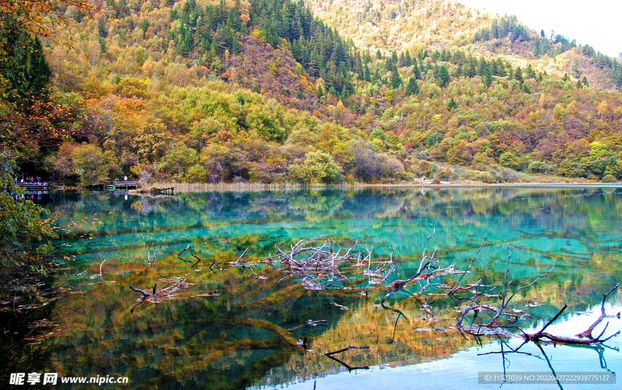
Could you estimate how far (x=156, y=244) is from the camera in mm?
13977

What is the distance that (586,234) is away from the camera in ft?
54.4

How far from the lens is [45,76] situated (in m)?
38.1

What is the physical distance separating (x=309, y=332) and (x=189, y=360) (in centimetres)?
185

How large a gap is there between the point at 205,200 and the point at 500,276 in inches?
1069

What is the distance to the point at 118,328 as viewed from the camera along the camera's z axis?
6480 millimetres

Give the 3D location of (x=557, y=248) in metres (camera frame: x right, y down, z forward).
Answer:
(8.35, 1.80, 13.74)

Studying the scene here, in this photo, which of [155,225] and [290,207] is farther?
[290,207]

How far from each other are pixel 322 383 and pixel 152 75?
8270 cm

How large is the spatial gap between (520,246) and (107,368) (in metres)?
13.2

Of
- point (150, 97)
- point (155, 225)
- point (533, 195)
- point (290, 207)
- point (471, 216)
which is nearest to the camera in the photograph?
point (155, 225)

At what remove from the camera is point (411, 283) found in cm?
912

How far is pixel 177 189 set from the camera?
151 feet

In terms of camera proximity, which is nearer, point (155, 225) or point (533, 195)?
point (155, 225)

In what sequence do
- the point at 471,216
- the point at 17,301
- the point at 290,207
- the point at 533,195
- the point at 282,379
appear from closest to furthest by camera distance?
1. the point at 282,379
2. the point at 17,301
3. the point at 471,216
4. the point at 290,207
5. the point at 533,195

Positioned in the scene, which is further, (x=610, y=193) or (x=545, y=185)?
(x=545, y=185)

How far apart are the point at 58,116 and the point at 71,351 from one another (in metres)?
4.37

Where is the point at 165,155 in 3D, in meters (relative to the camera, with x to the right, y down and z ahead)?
(-17.57, -4.81, 48.97)

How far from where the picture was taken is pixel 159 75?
3088 inches

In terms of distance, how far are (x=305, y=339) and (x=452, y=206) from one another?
83.5 ft

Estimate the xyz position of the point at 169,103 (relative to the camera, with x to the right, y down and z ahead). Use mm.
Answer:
(-20628, -13295, 58969)

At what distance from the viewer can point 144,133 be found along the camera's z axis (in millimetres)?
48781

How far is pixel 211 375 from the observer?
5.20m
